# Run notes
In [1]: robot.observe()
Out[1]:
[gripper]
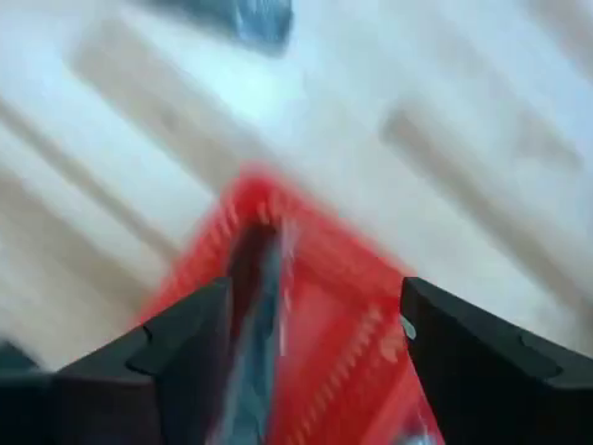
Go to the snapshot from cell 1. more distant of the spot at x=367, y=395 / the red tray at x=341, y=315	The red tray at x=341, y=315.
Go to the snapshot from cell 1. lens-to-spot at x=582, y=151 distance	273 mm.
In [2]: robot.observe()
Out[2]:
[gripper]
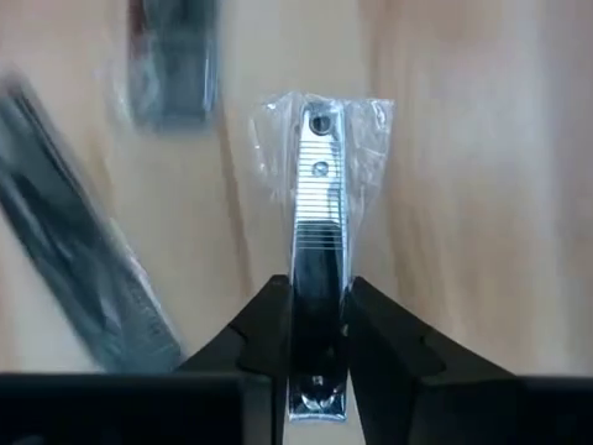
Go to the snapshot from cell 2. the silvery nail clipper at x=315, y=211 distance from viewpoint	100 mm.
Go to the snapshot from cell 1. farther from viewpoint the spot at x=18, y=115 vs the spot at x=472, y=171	The spot at x=472, y=171.
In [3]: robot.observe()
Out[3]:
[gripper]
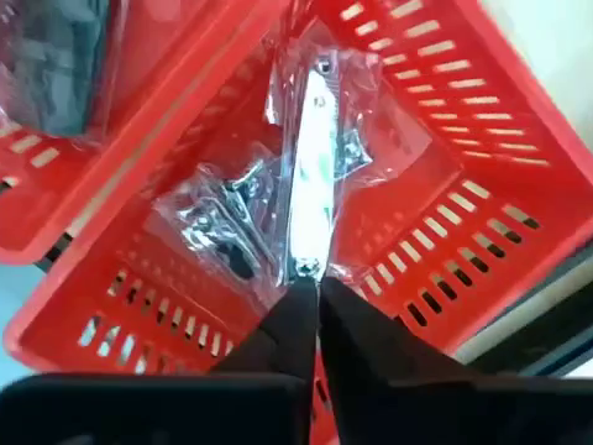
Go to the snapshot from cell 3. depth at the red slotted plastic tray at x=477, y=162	152 mm.
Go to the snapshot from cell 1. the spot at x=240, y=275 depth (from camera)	185 mm.
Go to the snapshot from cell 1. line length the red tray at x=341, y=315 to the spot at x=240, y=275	77 mm.
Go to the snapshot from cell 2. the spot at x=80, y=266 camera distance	136 mm.
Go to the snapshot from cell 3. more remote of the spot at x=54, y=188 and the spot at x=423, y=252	The spot at x=423, y=252.
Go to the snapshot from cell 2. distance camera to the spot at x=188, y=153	126 mm.
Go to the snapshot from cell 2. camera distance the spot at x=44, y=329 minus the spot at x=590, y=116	32 mm.
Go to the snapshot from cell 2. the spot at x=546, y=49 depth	109 mm.
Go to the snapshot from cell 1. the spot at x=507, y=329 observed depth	76 mm.
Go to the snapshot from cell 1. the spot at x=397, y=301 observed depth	208 mm.
